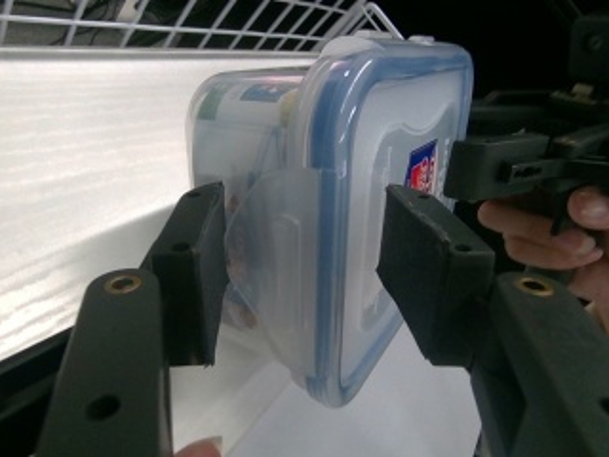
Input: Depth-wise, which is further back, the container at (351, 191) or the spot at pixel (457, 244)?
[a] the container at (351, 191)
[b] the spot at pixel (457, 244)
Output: a
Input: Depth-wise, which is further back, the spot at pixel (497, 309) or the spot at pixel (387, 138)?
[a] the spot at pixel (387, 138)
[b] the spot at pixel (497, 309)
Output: a
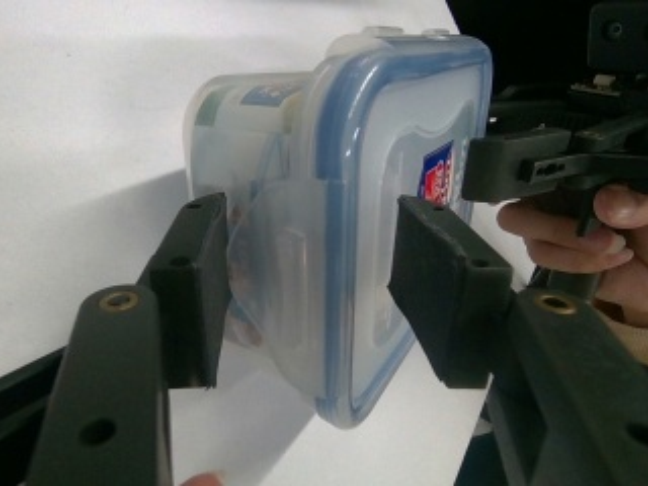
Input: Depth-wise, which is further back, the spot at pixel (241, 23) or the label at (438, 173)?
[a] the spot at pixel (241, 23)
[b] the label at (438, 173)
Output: a
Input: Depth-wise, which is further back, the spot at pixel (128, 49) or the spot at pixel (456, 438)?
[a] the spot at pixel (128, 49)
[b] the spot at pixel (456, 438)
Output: b
